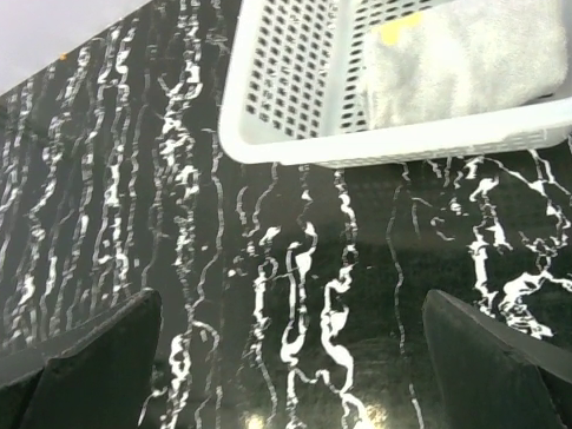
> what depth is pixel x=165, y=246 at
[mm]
Close to 504 millimetres.
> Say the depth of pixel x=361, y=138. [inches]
It's roughly 11.1 inches from the lens.
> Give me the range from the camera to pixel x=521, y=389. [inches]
The depth is 3.3 inches.
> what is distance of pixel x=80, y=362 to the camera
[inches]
Maybe 3.7 inches.
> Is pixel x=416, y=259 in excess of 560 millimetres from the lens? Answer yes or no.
no
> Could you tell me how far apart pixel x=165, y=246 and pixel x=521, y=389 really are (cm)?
I get 45.6 centimetres.
